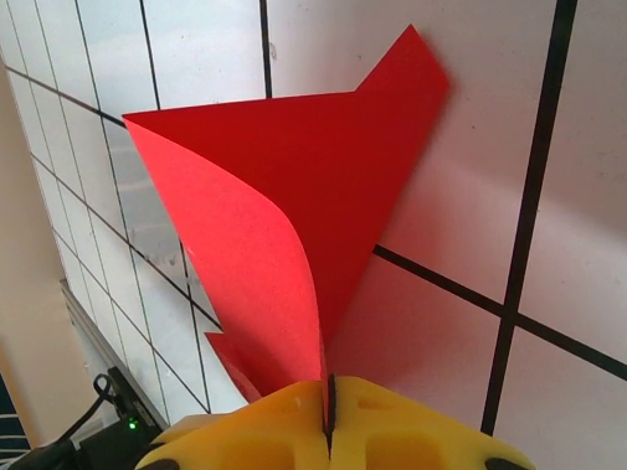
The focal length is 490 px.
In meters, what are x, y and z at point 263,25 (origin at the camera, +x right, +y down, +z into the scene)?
(-0.017, -0.070, 0.163)

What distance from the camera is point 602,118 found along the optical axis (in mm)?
92

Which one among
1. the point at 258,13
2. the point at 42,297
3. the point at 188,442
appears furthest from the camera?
the point at 42,297

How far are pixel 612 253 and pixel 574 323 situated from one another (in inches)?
0.79

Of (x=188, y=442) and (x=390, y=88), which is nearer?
(x=188, y=442)

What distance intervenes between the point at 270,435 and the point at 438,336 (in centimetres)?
8.8

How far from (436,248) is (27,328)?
75.2cm

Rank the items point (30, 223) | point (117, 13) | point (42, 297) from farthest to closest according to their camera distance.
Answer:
point (42, 297) → point (30, 223) → point (117, 13)

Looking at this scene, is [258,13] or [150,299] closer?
[258,13]

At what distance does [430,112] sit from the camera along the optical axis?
117 millimetres

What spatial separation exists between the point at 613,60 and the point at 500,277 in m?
0.056

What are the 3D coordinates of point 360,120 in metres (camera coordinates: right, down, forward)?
(0.011, -0.026, 0.112)

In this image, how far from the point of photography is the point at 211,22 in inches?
7.34

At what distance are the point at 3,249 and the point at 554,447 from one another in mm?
716

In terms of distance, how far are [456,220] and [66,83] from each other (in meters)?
0.348

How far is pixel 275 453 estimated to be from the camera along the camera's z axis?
0.071 metres

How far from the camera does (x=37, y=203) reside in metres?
0.659

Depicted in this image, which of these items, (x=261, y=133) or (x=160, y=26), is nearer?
(x=261, y=133)

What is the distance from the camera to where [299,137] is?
0.109 m

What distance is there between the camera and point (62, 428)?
2.697 ft

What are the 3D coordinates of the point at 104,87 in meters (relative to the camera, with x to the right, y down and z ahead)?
(-0.131, -0.093, 0.306)

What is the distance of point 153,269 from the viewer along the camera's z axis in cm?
34.8

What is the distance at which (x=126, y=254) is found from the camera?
0.392 meters
